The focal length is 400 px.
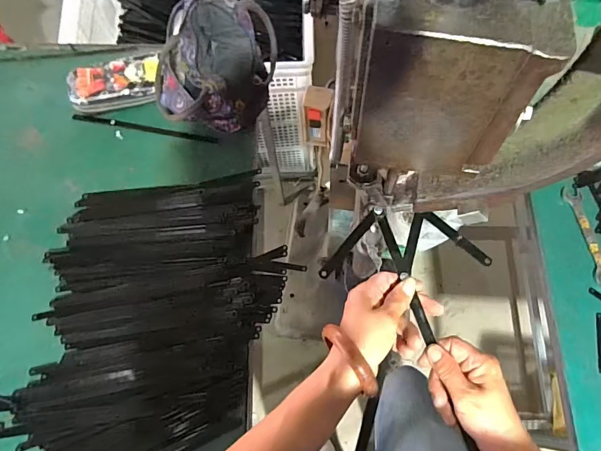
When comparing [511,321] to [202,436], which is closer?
[202,436]

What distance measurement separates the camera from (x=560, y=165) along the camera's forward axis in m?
0.262

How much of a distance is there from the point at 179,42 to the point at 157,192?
0.955ft

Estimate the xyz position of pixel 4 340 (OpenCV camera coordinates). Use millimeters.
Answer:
(-508, 204, 761)

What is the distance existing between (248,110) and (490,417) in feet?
2.412

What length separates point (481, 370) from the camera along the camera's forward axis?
35.8 centimetres

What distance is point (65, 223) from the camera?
32.96 inches

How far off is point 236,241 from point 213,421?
31.6cm

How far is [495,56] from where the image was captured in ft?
0.648

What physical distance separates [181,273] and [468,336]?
1135mm

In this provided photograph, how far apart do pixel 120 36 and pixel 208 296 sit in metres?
1.301

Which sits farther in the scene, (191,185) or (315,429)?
(191,185)

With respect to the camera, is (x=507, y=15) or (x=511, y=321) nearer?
(x=507, y=15)

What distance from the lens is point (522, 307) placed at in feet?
4.804

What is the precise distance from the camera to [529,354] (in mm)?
1397

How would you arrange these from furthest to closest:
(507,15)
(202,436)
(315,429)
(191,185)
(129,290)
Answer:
(191,185)
(129,290)
(202,436)
(315,429)
(507,15)

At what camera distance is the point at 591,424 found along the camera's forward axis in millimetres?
558

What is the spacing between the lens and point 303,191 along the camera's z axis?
5.435ft

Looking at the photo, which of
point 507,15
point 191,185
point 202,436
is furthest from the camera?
point 191,185

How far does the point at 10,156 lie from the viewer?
0.915 m

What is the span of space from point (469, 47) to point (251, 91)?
0.710 metres

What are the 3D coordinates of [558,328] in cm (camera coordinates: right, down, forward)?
(44.5, 17.7, 62.7)

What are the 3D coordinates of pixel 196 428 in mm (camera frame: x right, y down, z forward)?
(-169, 339, 672)
